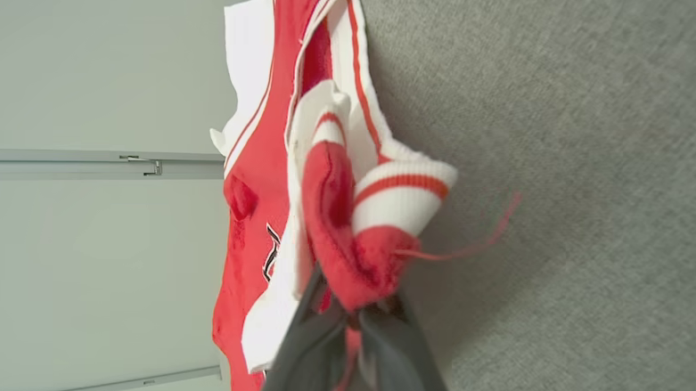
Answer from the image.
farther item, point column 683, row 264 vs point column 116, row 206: Point column 116, row 206.
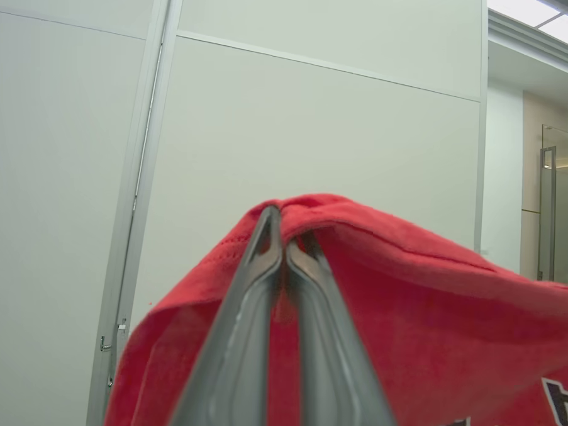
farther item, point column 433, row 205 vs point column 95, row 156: Point column 433, row 205.
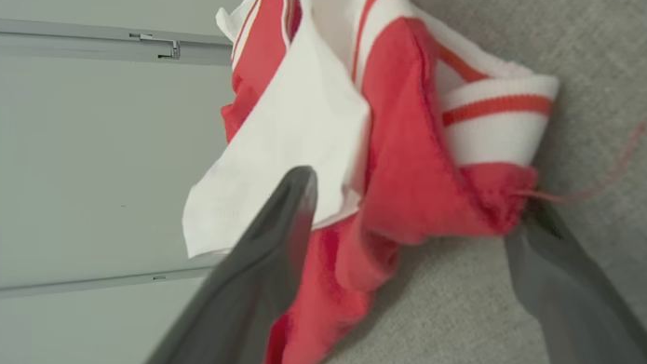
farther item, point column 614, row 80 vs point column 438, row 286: Point column 438, row 286.
